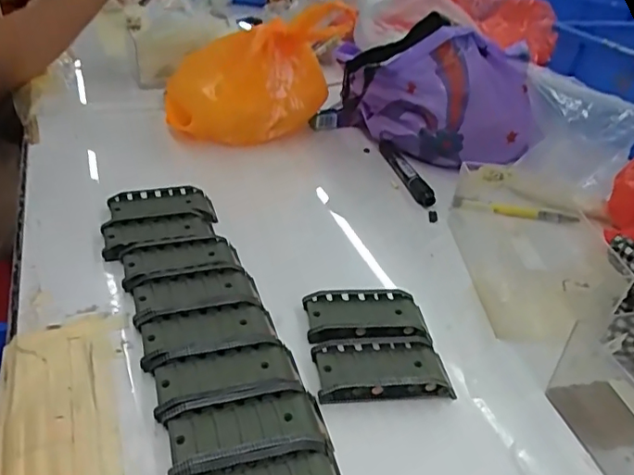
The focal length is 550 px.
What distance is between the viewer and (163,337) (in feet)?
1.280

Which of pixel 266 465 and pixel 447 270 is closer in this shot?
pixel 266 465

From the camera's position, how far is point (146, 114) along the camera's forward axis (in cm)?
72.9

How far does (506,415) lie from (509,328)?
0.274ft

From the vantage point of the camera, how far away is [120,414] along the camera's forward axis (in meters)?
0.343

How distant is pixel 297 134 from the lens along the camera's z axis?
0.732m

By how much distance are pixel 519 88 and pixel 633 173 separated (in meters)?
0.164

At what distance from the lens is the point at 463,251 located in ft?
1.759

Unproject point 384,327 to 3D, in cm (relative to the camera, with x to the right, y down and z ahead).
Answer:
(5.1, 6.9, 41.6)

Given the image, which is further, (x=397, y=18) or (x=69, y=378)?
(x=397, y=18)

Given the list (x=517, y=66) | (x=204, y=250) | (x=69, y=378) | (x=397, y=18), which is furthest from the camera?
(x=397, y=18)

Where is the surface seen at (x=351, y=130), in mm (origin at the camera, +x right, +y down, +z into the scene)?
(48, -147, 745)

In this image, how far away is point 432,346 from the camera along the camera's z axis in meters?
0.419

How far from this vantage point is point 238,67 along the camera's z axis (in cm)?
61.8

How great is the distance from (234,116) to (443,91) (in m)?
0.244

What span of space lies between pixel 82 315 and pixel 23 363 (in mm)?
55

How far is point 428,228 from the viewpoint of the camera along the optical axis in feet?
1.880

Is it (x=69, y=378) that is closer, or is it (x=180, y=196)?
(x=69, y=378)

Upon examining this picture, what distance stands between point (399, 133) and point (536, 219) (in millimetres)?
197

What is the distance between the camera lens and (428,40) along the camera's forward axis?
0.618 meters

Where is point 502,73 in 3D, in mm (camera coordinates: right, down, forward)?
(215, -189, 630)

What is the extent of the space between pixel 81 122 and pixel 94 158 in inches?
5.98

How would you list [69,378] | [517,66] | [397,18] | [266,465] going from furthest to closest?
[397,18] → [517,66] → [69,378] → [266,465]
